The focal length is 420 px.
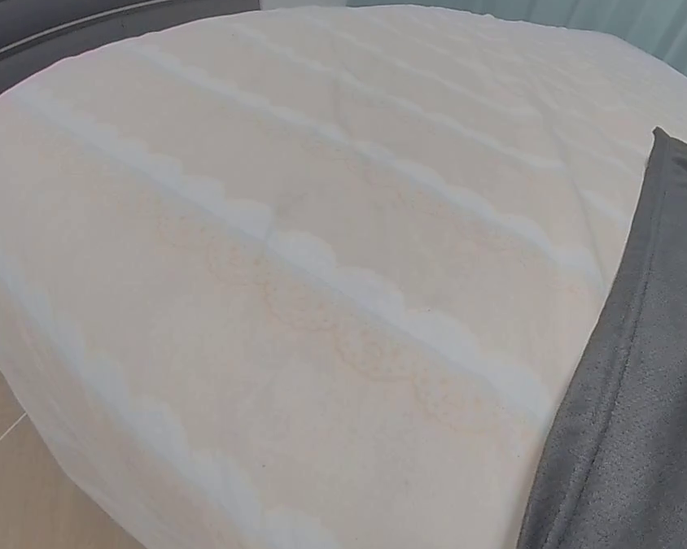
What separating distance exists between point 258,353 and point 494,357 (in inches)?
2.92

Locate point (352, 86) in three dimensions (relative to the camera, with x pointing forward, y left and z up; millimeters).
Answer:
(289, 0, 124)

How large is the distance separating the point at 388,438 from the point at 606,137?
32.3 cm

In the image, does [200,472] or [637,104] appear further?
[637,104]

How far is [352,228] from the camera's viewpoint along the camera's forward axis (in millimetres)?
173

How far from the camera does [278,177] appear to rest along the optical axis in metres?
0.20

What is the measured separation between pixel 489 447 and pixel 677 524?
2.58 inches

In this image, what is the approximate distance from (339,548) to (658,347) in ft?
0.45

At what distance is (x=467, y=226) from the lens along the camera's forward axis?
0.591 ft

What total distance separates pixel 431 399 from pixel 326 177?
0.381 feet

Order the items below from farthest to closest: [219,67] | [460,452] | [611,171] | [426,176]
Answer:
[219,67], [611,171], [426,176], [460,452]

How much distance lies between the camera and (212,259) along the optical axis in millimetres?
160

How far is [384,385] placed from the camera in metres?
0.12

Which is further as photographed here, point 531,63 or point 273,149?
point 531,63

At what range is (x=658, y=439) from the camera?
0.10m

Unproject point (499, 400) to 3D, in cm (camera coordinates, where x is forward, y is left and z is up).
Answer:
(11.8, -4.6, -3.7)

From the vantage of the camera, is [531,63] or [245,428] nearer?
[245,428]

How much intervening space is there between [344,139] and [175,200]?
0.09 m

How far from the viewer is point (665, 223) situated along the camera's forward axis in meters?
0.20

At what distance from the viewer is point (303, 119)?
0.24 meters

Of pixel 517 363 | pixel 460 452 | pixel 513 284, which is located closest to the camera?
pixel 460 452

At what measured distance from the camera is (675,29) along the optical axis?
1.17 meters

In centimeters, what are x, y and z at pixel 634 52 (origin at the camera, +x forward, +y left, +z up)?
(89.9, -66.7, 63.1)
